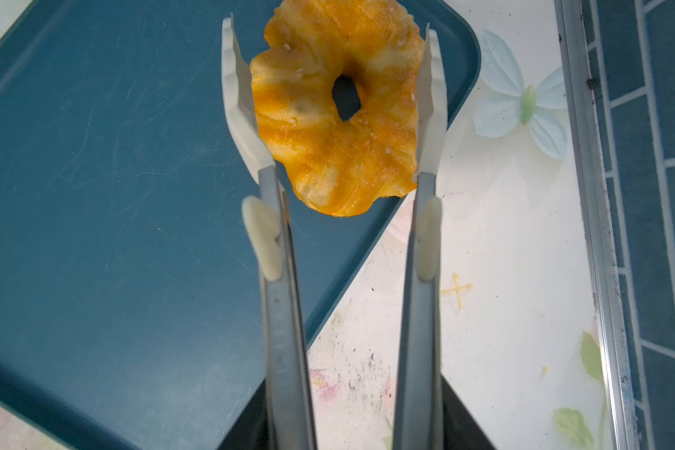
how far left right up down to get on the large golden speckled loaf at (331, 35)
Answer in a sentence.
The in-plane displacement between the gripper axis and the large golden speckled loaf at (331, 35) amounts to 0.008 meters left and 0.095 meters up.

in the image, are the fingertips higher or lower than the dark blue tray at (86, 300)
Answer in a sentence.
In the image, the fingertips appear lower than the dark blue tray at (86, 300).

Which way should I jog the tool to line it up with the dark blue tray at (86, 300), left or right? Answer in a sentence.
In this image, the dark blue tray at (86, 300) sits on the gripper's left.

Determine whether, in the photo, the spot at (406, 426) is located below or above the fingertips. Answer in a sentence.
In the photo, the spot at (406, 426) is below the fingertips.

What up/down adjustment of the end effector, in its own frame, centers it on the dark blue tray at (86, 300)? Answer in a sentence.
The up/down offset of the dark blue tray at (86, 300) from the tool axis, in the gripper's own frame, is 0.052 meters down.

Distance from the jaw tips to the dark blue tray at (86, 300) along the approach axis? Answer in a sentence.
To be level with the dark blue tray at (86, 300), the gripper must still advance 0.097 meters.

